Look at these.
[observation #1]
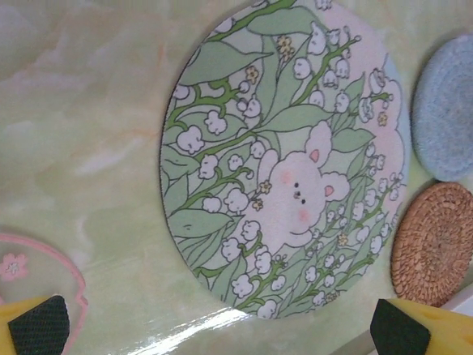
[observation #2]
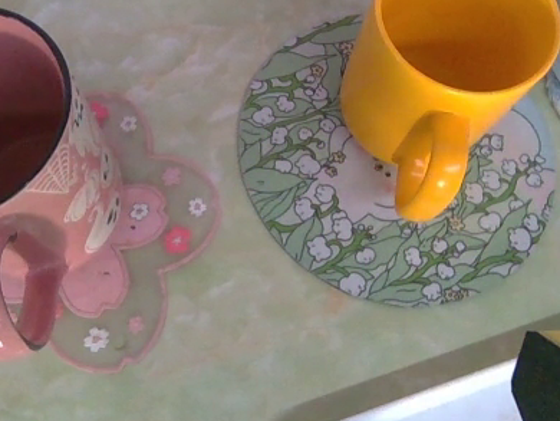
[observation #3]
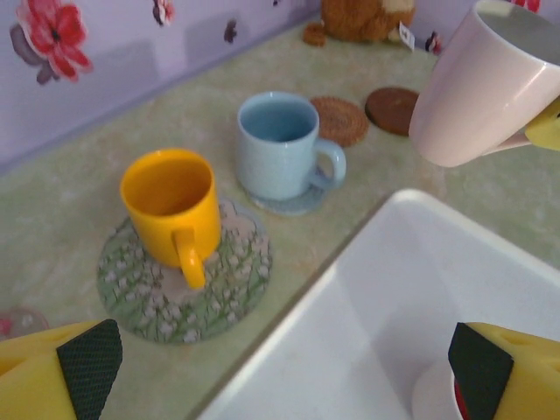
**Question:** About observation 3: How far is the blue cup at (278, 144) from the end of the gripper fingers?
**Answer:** 10.7 inches

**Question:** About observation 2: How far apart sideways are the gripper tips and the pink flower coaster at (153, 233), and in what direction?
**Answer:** 1.9 inches to the left

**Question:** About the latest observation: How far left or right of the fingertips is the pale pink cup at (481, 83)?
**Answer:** 4.9 inches to the right

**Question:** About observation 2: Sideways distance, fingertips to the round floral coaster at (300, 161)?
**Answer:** 1.2 inches to the right

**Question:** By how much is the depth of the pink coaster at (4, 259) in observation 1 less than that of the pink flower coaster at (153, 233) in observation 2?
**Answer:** 7.3 inches

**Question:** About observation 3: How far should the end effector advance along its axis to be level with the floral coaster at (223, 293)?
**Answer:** 7.5 inches

